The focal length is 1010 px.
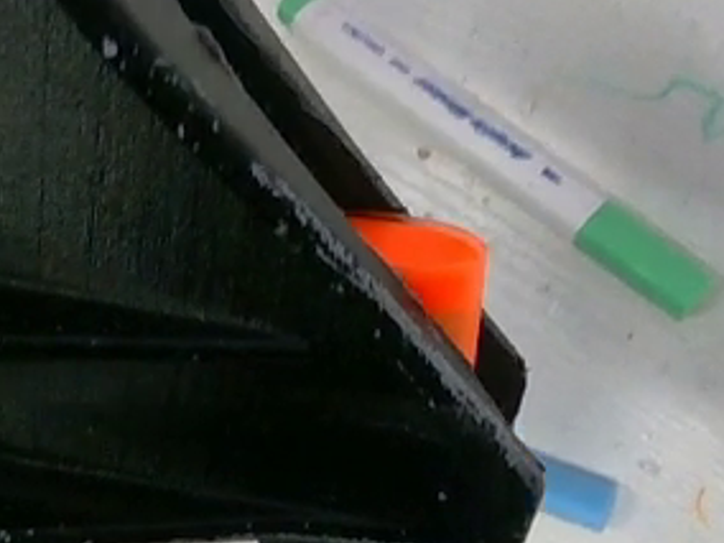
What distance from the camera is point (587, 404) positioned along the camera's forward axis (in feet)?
0.81

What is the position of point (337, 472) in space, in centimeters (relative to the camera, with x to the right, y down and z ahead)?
(-0.3, 2.1, 10.2)

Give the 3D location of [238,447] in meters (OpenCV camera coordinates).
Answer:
(-0.013, 0.018, 0.100)

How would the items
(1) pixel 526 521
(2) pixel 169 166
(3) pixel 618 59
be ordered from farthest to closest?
(3) pixel 618 59
(1) pixel 526 521
(2) pixel 169 166

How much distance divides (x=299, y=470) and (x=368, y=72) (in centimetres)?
16.2

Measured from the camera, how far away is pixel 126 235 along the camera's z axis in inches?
3.54

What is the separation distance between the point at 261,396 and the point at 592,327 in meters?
0.16

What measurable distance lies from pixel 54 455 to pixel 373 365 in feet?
0.11

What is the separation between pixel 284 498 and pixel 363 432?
11mm

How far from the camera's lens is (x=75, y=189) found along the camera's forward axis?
0.288ft

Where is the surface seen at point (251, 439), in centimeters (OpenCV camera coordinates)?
(-1.1, 1.7, 10.0)

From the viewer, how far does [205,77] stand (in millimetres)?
85

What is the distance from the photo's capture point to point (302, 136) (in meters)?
0.12

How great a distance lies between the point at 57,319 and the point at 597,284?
17.2cm

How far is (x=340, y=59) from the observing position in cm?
25.8

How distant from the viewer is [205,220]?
8.9 cm

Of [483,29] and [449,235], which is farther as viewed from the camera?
[483,29]

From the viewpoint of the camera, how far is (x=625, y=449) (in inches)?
9.59

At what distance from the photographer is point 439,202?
0.26 meters

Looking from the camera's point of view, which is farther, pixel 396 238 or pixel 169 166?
pixel 396 238

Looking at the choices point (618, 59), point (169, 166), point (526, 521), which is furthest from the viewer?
point (618, 59)

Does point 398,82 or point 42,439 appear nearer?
point 42,439

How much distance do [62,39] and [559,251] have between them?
178 mm
